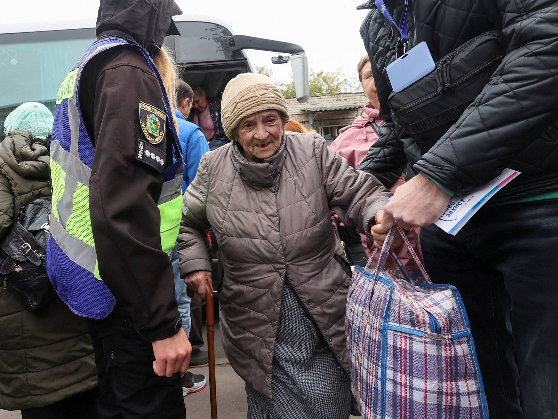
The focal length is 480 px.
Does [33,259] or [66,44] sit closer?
[33,259]

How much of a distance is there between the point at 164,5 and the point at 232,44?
3404mm

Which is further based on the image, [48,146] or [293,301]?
[48,146]

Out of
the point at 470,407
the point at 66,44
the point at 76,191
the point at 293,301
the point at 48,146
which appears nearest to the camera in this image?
the point at 470,407

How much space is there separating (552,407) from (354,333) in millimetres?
547

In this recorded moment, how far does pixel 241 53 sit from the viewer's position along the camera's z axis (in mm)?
4996

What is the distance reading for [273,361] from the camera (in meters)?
1.95

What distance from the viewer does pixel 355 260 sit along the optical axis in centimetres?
345

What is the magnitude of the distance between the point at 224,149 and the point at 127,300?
0.98 m

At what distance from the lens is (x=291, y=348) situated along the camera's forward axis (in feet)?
6.34

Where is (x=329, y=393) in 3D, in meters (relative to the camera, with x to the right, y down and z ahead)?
(0.20, 0.73, 1.94)

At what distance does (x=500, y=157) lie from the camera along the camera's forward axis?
1198 millimetres

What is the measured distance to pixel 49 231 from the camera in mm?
2038

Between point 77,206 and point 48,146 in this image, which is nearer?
point 77,206

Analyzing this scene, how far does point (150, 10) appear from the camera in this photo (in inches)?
63.5

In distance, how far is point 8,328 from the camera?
2.32m

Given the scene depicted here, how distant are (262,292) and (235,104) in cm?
76

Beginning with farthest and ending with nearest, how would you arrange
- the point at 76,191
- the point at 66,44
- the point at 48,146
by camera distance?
1. the point at 66,44
2. the point at 48,146
3. the point at 76,191

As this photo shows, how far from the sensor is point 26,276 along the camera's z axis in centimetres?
222

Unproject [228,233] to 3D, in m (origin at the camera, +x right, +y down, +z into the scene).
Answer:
(-0.20, 0.10, 1.94)

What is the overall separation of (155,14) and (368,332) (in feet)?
4.09

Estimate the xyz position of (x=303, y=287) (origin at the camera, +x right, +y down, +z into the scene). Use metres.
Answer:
(0.09, 0.30, 1.88)

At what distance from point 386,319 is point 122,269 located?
75cm
